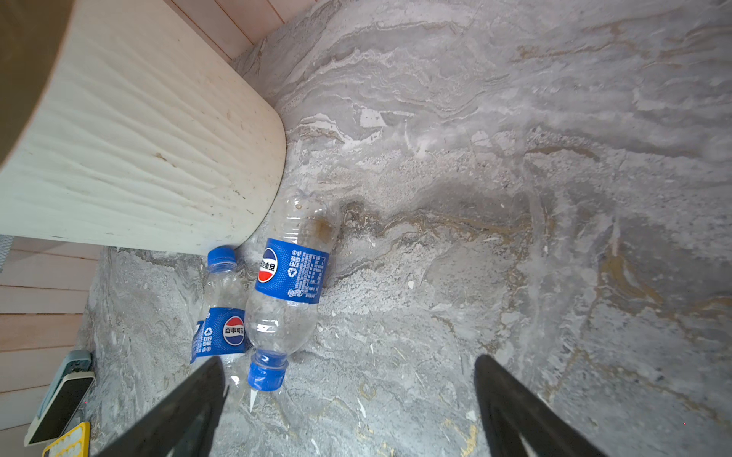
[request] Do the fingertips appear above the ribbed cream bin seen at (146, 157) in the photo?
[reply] No.
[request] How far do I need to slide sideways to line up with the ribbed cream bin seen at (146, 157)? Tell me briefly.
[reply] Roughly 15.3 cm left for the ribbed cream bin seen at (146, 157).
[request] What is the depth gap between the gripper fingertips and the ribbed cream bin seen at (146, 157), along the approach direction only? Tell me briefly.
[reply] Still 13.9 cm.
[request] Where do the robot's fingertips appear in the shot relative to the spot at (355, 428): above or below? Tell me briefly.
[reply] In the shot, the robot's fingertips are above the spot at (355, 428).
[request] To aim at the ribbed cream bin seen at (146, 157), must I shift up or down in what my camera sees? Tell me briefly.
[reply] Up, in the camera frame.
